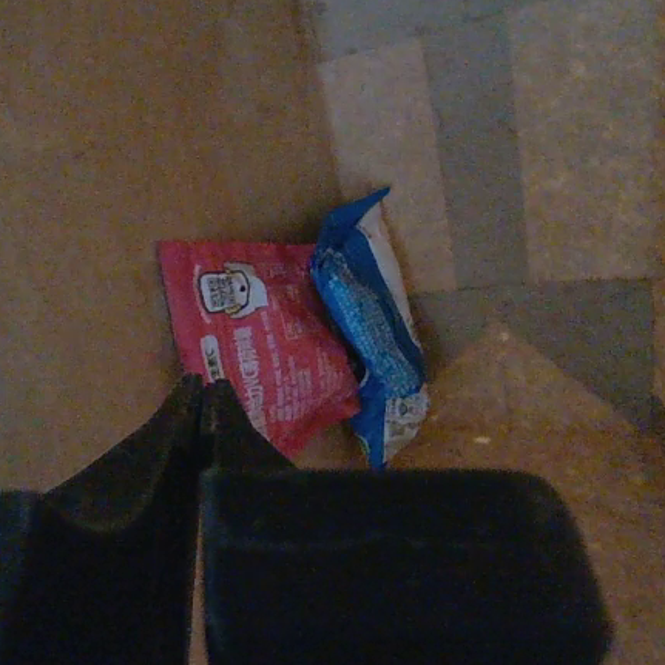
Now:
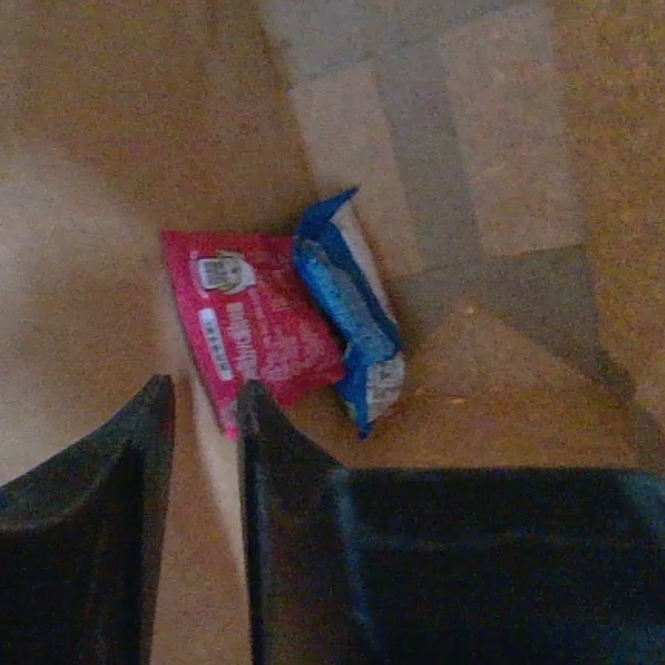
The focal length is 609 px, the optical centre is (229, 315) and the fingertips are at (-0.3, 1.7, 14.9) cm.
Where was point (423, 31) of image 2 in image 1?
[491, 6]
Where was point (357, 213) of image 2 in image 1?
[386, 218]
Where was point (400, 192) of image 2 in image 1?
[439, 196]
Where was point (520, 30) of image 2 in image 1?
[615, 14]
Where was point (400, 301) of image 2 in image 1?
[427, 323]
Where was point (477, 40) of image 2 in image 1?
[558, 23]
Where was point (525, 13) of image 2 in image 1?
out of view
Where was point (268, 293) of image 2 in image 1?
[281, 316]
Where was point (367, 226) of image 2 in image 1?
[397, 233]
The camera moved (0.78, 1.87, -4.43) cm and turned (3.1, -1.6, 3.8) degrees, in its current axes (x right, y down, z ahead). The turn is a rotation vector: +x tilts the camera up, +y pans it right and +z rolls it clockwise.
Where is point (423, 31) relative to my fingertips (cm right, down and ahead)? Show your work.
In image 1: (491, 6)
Lens distortion: small
Without the rotation = (491, 6) rotated by (-3.1, 1.6, -3.8) degrees = (484, 26)
Shift in x = 484 - 423 = 61 px
Pixels from centre = 484 - 229 = 255 px
Depth = (focal length * move right - pixels from centre * move ahead) / shift = (609 * 0.78 - 255 * (-4.43)) / 61 = (475.02 - (-1129.65)) / 61 = 1604.67 / 61 = 26.3 cm
Right of the camera ≈ 8.5 cm
Down from the camera ≈ -12.3 cm
From the fingertips = (right, down, depth) - fingertips = (8.5, -12.3, 26.3) - (-0.3, 1.7, 14.9) = (8.8, -14.0, 11.4) cm
Between the fingers? no
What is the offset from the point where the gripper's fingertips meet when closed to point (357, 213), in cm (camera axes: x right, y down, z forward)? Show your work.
In image 1: (386, 218)
Lens distortion: small
Without the rotation = (386, 218) rotated by (-3.1, 1.6, -3.8) degrees = (397, 240)
Shift in x = 397 - 357 = 40 px
Pixels from centre = 397 - 229 = 168 px
Depth = (focal length * move right - pixels from centre * move ahead) / shift = (609 * 0.78 - 168 * (-4.43)) / 40 = (475.02 - (-744.24)) / 40 = 1219.26 / 40 = 30.5 cm
Right of the camera = (x - centre x) * depth / focal length = (357 - 229) * 30.5 / 609 = 6.4 cm
Down from the camera = (y - centre y) * depth / focal length = (213 - 315) * 30.5 / 609 = -5.1 cm
From the fingertips = (right, down, depth) - fingertips = (6.4, -5.1, 30.5) - (-0.3, 1.7, 14.9) = (6.7, -6.8, 15.6) cm
Between the fingers? no
